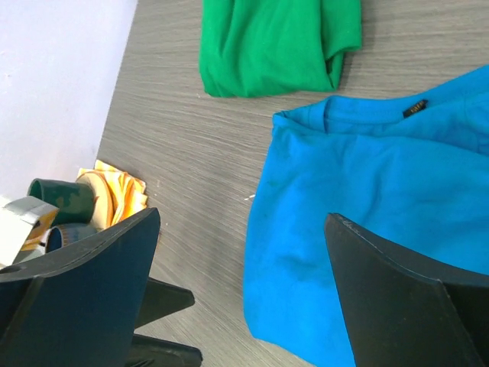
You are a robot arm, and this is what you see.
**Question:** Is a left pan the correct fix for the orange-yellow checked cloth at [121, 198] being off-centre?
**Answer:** yes

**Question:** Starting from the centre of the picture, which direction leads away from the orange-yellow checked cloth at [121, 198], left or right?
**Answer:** right

